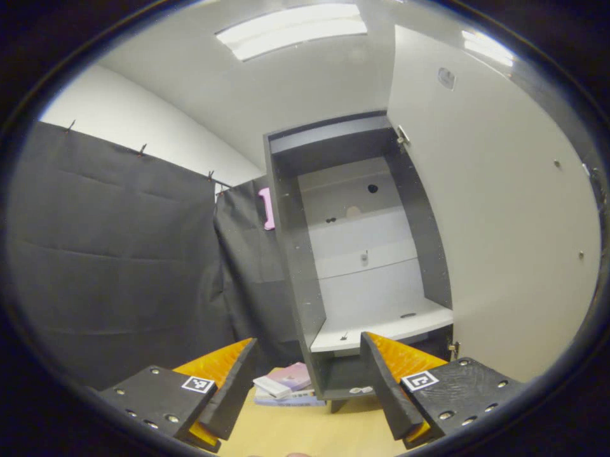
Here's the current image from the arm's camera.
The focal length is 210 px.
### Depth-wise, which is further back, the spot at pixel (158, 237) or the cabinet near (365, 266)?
the spot at pixel (158, 237)

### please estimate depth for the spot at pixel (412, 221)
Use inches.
roughly 24.3 in

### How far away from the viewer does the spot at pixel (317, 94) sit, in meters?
roughly 1.776 m

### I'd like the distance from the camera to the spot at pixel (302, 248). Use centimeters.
roughly 60.2 cm

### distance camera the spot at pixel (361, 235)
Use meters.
roughly 0.709 m

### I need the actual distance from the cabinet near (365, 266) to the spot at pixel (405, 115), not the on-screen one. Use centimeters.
roughly 55.3 cm

